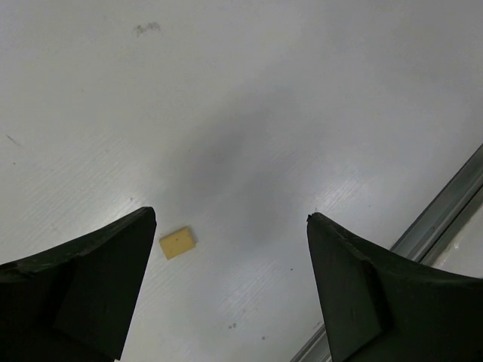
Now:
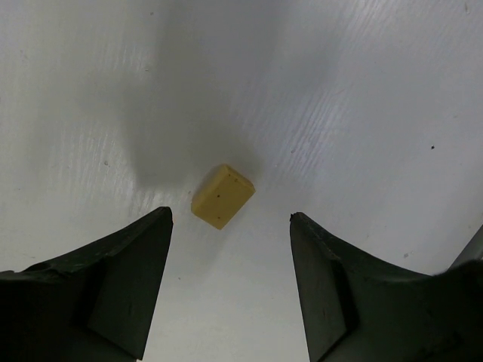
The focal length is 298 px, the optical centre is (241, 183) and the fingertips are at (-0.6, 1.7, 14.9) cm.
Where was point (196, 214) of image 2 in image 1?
[160, 245]
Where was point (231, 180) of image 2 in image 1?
[186, 234]
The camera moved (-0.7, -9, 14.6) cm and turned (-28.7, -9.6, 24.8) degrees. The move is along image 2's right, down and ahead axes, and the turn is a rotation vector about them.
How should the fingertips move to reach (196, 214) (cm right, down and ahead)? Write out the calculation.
In image 1: (160, 245)
Lens distortion: small
Corrected for the turn = (160, 245) rotated by (28.7, 9.6, -24.8) degrees = (212, 114)
Shift in y = 114 - 214 = -100 px
Pixels from centre = 114 - 183 = -69 px
Depth = (focal length × move down - pixels from centre × move ahead) / shift = (298 × (-9) - (-69) × 14.6) / (-100) = (-2682 - (-1007.4)) / (-100) = -1674.6 / (-100) = 16.7 cm
Right of the camera = (x - centre x) × depth / focal length = (196 - 241) × 16.7 / 298 = -2.5 cm
Down from the camera = (y - centre y) × depth / focal length = (214 - 183) × 16.7 / 298 = 1.7 cm
Offset = (right, down, depth) - fingertips = (-2.5, 1.7, 16.7) - (-0.6, 1.7, 14.9) = (-1.9, 0.0, 1.8) cm
Between the fingers? maybe
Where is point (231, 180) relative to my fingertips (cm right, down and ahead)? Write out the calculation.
In image 1: (186, 234)
Lens distortion: small
Corrected for the turn = (186, 234) rotated by (28.7, 9.6, -24.8) degrees = (229, 94)
Shift in y = 94 - 180 = -86 px
Pixels from centre = 94 - 183 = -89 px
Depth = (focal length × move down - pixels from centre × move ahead) / shift = (298 × (-9) - (-89) × 14.6) / (-86) = (-2682 - (-1299.4)) / (-86) = -1382.6 / (-86) = 16.1 cm
Right of the camera = (x - centre x) × depth / focal length = (231 - 241) × 16.1 / 298 = -0.5 cm
Down from the camera = (y - centre y) × depth / focal length = (180 - 183) × 16.1 / 298 = -0.2 cm
Offset = (right, down, depth) - fingertips = (-0.5, -0.2, 16.1) - (-0.6, 1.7, 14.9) = (0.1, -1.9, 1.2) cm
Between the fingers? no
